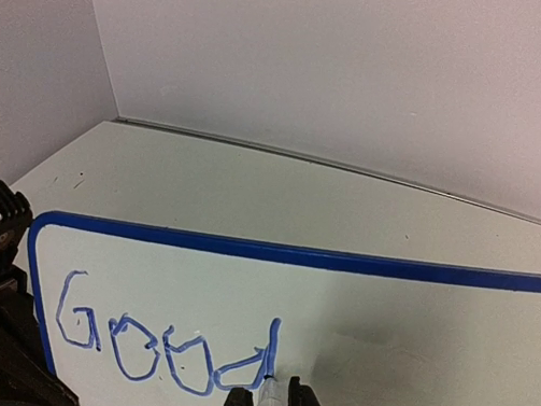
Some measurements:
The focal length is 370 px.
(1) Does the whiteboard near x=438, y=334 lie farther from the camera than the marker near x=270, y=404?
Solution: Yes
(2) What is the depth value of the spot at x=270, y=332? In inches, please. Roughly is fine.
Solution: The depth is 5 in.
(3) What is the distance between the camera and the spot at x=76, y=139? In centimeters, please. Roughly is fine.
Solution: Approximately 67 cm.
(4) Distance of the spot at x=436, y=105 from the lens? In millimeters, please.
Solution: Roughly 438 mm.
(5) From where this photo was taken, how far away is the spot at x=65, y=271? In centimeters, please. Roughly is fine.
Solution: Around 15 cm.
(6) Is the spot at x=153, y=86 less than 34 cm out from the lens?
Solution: No
